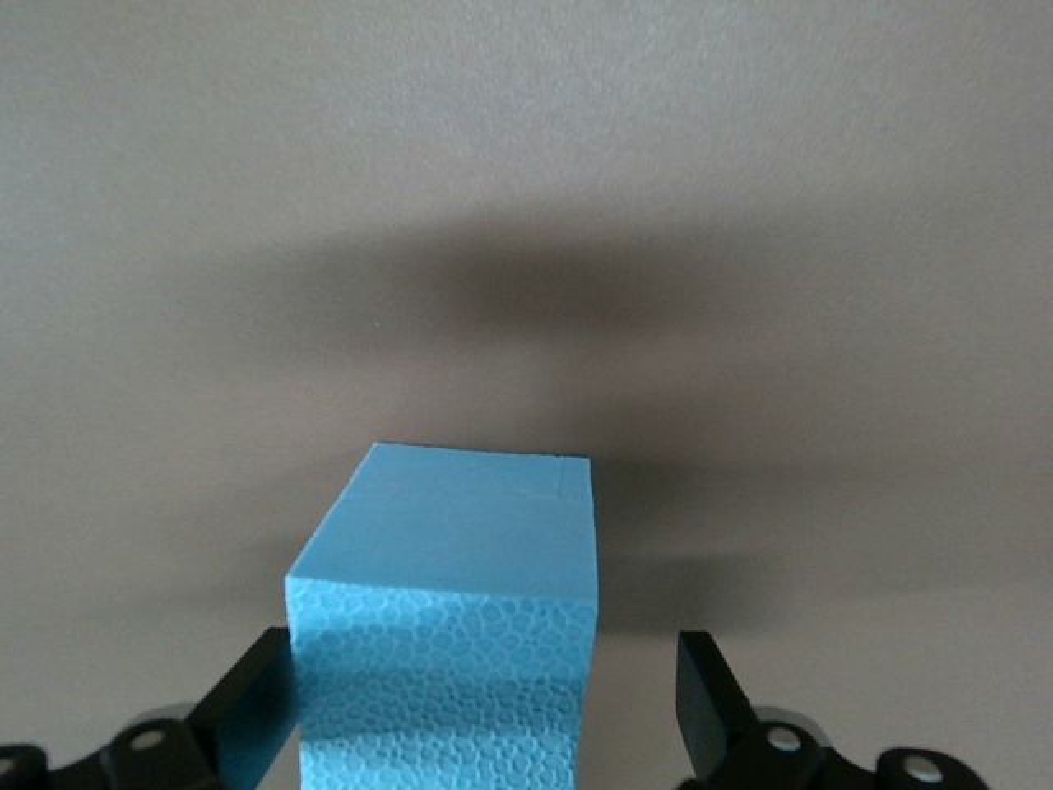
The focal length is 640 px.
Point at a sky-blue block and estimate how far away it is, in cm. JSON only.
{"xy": [440, 591], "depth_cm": 11.8}
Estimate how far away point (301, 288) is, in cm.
15.1
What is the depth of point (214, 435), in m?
0.166
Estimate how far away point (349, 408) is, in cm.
16.2
